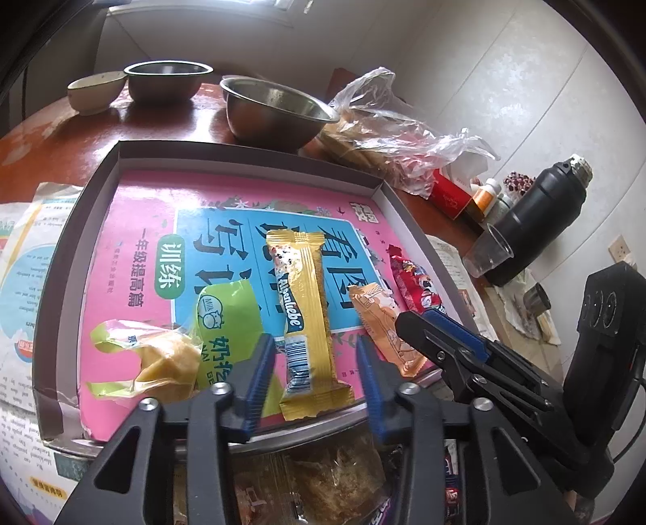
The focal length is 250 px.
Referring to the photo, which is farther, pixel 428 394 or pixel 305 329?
pixel 305 329

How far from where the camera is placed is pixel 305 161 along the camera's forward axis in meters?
0.24

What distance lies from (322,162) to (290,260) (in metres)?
0.15

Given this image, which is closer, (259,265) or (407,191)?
(259,265)

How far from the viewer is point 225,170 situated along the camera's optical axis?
0.690 feet

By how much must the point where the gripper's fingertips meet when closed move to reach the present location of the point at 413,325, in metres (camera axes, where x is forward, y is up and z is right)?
(0.012, 0.005, 0.059)

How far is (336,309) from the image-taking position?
178 mm

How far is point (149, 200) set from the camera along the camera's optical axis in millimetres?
157

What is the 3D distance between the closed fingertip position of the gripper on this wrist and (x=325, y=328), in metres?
0.008

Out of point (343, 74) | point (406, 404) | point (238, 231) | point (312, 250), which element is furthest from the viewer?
point (343, 74)

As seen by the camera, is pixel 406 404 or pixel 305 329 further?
pixel 305 329

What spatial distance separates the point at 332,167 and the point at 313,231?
0.09 m

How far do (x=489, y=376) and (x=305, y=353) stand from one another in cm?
9.2

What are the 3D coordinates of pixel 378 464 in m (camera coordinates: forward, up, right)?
(0.100, -0.098, 0.032)

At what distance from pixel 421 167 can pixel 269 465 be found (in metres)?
0.38

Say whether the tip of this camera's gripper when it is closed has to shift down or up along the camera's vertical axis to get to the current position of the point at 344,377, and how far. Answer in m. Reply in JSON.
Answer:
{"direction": "down", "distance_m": 0.029}

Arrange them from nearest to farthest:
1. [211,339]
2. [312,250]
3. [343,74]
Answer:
[211,339]
[312,250]
[343,74]

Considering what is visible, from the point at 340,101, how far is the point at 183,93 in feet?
0.84

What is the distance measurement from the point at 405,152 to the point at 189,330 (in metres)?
0.32

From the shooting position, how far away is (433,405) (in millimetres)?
66

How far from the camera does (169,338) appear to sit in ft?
0.30

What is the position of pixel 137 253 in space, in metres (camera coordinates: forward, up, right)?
(0.131, 0.015, -0.117)

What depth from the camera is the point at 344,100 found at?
290 mm

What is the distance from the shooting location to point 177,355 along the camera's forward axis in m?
0.09

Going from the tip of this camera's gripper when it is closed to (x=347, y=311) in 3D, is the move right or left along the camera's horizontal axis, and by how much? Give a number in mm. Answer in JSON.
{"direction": "right", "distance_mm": 22}

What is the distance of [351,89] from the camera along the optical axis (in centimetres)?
26.1

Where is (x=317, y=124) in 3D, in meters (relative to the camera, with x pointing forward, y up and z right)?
(0.266, 0.187, 0.000)
